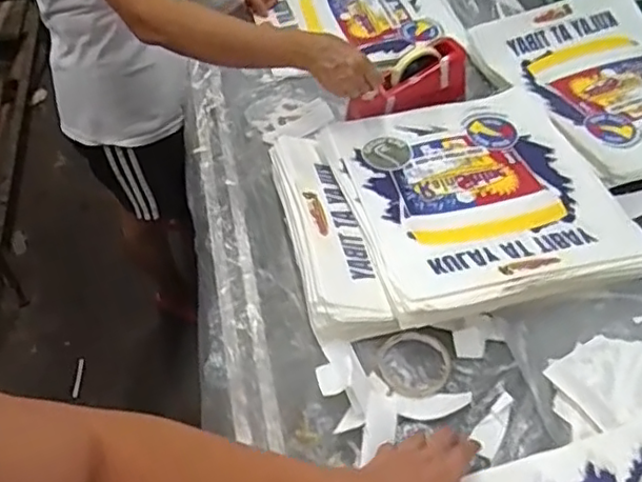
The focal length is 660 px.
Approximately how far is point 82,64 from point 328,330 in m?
0.646

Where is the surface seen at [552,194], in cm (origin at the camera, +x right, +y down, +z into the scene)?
(31.9, -6.5, 91.4)

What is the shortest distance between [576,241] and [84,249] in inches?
52.69

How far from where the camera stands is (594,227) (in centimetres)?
86.5

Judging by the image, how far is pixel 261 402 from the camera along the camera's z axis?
0.714 m

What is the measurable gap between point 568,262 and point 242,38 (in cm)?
52.5

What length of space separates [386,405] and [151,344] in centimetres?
117.4

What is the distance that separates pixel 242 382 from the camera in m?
0.748

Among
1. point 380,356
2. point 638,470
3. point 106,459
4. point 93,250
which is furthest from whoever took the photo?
point 93,250

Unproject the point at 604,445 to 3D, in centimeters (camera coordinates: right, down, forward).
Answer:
(30.0, 21.6, 69.9)

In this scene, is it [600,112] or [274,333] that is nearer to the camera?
[274,333]

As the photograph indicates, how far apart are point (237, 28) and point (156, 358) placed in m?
1.106

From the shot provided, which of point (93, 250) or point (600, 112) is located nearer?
point (600, 112)

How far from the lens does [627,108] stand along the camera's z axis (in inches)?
41.82

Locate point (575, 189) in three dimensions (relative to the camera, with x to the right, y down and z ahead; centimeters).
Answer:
(35.2, -7.1, 91.6)

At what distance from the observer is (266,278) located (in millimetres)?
851

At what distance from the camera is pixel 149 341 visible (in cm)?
177.3

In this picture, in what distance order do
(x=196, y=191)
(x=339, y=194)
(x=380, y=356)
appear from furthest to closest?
(x=196, y=191)
(x=339, y=194)
(x=380, y=356)

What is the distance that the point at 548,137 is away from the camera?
992mm

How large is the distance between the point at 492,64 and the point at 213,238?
536mm

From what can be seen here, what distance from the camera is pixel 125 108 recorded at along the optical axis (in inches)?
49.63

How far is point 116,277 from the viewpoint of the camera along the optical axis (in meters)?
1.763

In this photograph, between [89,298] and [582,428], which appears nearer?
[582,428]
